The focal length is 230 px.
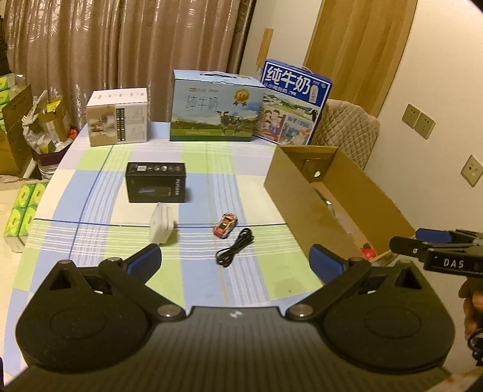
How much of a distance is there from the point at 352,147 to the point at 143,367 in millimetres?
1091

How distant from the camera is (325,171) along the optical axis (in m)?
0.648

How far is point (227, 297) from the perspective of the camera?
35.7cm

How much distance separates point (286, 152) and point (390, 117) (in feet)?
2.435

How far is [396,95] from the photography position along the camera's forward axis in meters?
0.794

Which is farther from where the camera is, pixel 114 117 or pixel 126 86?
pixel 126 86

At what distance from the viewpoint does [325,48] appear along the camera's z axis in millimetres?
656

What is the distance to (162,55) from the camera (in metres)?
1.226

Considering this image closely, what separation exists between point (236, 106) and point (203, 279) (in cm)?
50.0

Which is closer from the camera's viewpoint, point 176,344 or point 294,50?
point 176,344

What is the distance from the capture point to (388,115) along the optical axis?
870mm

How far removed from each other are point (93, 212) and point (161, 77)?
1.245 meters

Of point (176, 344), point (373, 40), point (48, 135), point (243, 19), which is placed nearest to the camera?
point (176, 344)

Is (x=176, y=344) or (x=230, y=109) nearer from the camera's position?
(x=176, y=344)

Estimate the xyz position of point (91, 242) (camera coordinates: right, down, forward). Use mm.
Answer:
(-281, 94, 368)

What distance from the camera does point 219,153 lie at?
0.681m

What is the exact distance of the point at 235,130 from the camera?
28.18 inches

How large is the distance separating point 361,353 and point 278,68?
2.430 ft

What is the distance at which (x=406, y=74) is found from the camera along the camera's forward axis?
0.703m

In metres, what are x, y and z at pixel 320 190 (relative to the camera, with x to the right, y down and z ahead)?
(0.248, -0.010, 0.642)

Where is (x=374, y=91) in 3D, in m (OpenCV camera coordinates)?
(0.633, -0.470, 0.821)

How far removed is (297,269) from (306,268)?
2.2 centimetres

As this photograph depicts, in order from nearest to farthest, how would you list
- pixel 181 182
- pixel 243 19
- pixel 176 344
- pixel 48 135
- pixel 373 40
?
pixel 176 344 < pixel 181 182 < pixel 373 40 < pixel 48 135 < pixel 243 19
